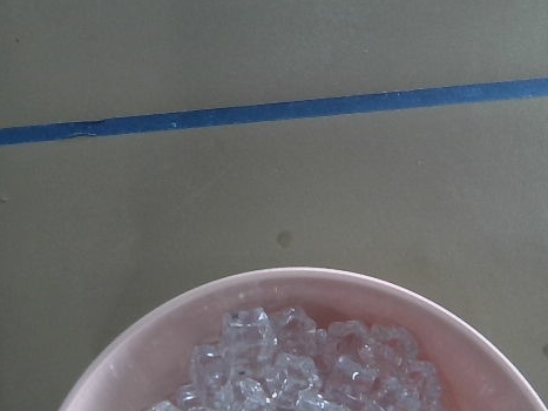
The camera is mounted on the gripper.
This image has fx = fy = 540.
depth reading for the surface at <499, 249> ... 11.4 in
line length the surface at <2, 343> to the surface at <184, 384> ... 4.8 in
the surface at <184, 384> z distance from camera ... 10.2 in
